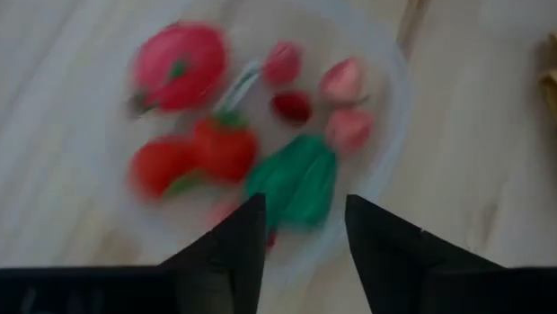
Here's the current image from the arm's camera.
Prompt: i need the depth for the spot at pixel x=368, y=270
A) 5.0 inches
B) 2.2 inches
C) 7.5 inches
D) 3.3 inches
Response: D)

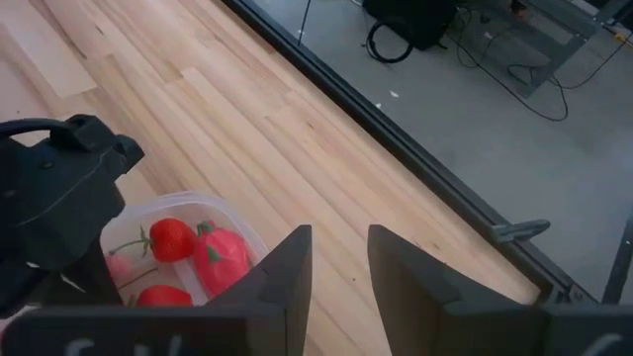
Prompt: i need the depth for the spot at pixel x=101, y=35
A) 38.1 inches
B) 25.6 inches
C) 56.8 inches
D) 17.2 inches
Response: D)

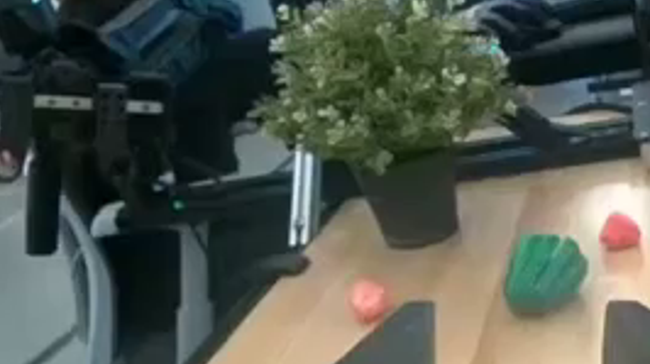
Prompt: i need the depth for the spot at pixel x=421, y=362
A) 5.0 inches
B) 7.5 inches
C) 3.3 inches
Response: C)

